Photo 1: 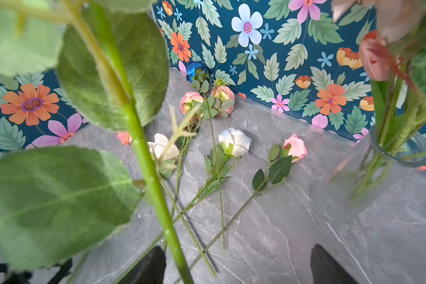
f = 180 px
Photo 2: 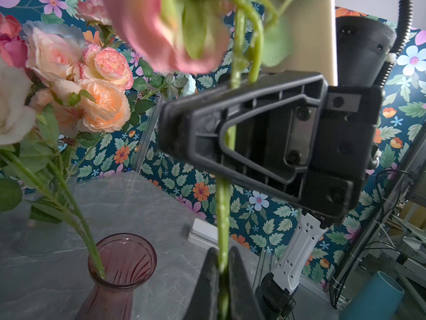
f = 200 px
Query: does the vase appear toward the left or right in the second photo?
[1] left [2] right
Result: [1]
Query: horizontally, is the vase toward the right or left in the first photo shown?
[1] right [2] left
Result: [1]
